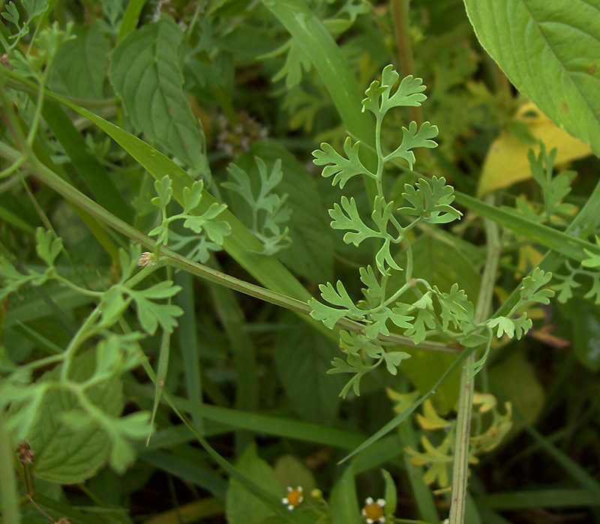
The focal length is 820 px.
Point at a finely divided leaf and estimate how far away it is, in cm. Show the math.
Location: (430, 201)
Edge pixels: (403, 193), (461, 213)
Size in the image = √((461 − 403)² + (213 − 193)²) = 61 px
Physical size ≈ 1.7 cm
Distance from the camera = focal length × physical size ÷ size in the image = 820 × 1.7 ÷ 61 = 22.9 cm
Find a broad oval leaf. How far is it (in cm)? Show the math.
Location: (157, 89)
Edge pixels: (135, 31), (189, 164)
Size in the image = √((189 − 135)² + (164 − 31)²) = 144 px
Physical size ≈ 4.9 cm
Distance from the camera = focal length × physical size ÷ size in the image = 820 × 4.9 ÷ 144 = 27.9 cm
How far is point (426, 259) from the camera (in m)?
0.319
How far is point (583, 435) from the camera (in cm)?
39.9
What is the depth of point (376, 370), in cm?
36.0
